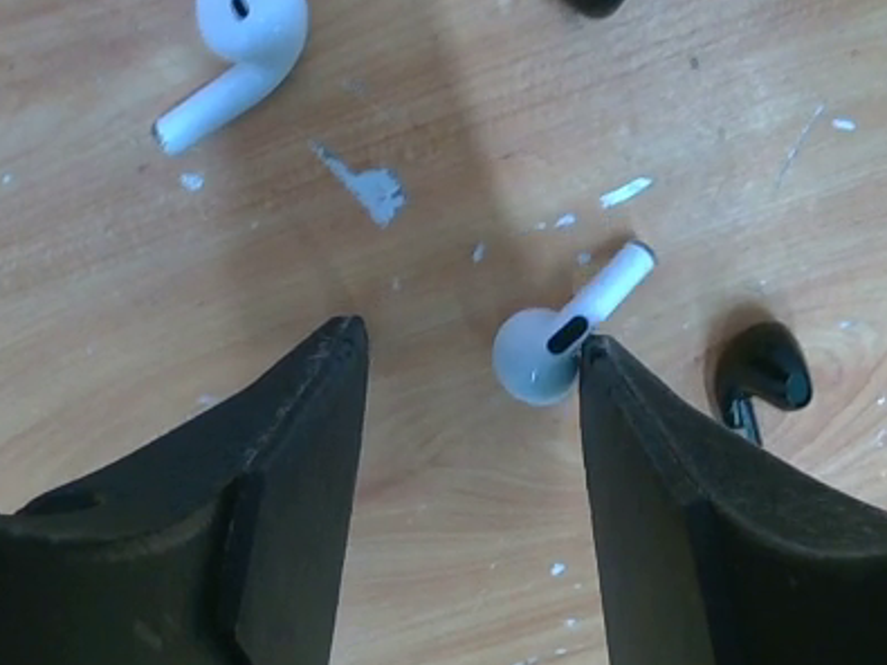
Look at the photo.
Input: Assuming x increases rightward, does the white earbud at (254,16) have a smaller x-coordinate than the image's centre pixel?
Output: yes
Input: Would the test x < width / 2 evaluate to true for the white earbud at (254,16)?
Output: yes
